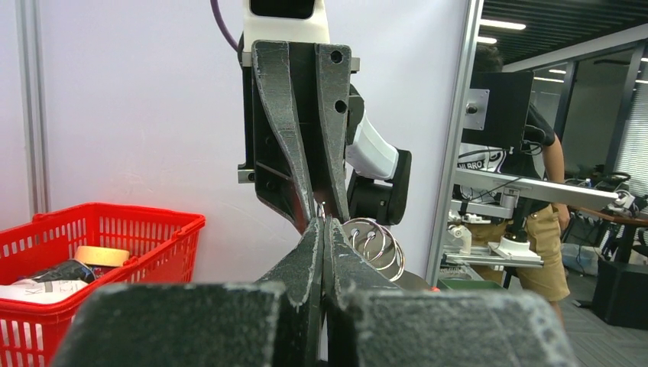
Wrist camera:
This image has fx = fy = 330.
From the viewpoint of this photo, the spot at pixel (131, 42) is 0.774 m away.
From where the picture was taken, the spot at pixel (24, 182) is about 0.785 m away.
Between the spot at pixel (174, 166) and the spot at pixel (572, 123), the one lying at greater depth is the spot at pixel (572, 123).
